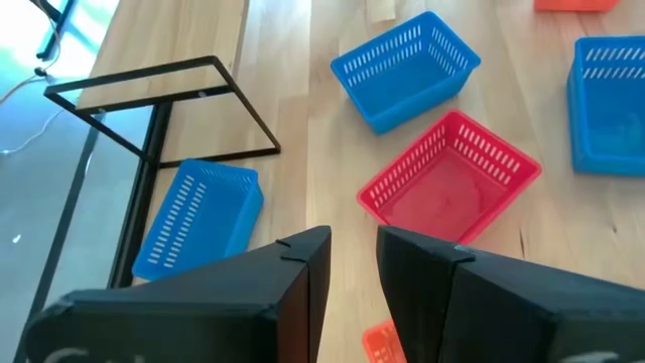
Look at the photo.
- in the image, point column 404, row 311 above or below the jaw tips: below
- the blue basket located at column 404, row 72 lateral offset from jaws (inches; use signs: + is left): -4.1
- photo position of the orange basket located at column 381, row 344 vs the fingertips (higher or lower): lower
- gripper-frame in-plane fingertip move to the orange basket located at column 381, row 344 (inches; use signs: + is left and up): -1.6, -7.3
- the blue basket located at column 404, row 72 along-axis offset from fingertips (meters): 0.402
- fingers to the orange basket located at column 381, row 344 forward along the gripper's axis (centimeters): 13.4
